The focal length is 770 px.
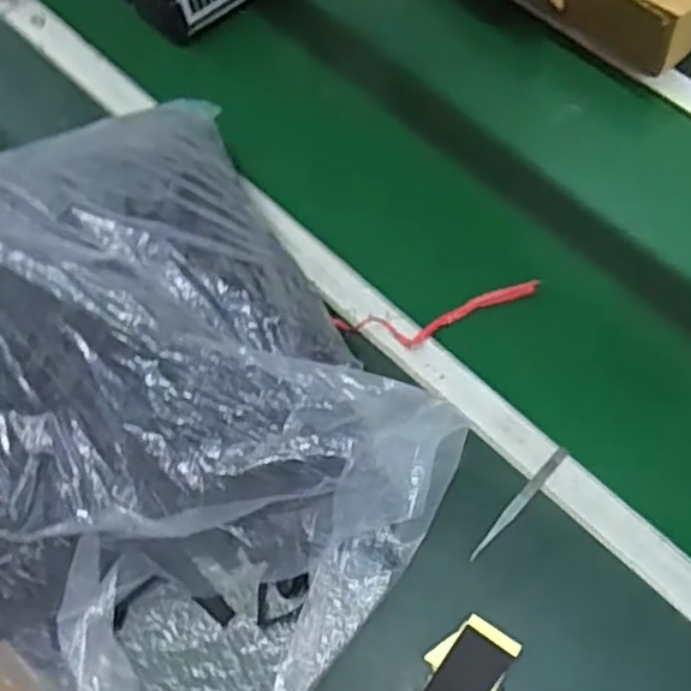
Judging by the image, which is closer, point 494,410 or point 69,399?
point 69,399

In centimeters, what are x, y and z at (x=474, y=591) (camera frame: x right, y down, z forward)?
(10.6, 20.5, 60.9)

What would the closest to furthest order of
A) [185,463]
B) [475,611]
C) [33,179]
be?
[185,463] → [475,611] → [33,179]

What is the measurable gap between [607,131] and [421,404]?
50.9 centimetres

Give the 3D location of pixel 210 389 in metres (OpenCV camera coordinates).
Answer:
(-0.092, 0.033, 0.556)

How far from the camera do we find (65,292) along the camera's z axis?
598 mm

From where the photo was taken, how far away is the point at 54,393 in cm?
61.2

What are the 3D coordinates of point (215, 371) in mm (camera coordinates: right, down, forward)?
(-89, 21, 558)

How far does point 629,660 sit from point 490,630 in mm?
112

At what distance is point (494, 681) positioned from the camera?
0.571 m

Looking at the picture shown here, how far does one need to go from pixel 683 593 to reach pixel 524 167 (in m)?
0.437

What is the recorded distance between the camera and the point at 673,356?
77.3 centimetres

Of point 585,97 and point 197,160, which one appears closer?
point 197,160

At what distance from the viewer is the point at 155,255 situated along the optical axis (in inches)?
26.14

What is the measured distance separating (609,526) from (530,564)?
0.253 ft

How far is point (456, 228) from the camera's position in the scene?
0.915m

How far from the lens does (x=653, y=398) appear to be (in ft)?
2.595

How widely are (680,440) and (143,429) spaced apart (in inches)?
21.35

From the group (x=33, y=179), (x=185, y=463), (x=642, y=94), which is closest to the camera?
(x=185, y=463)

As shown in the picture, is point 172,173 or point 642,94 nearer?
point 172,173

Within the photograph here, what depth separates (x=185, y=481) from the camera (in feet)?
1.764

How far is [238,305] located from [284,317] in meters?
0.037

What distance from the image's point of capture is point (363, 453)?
0.540 meters
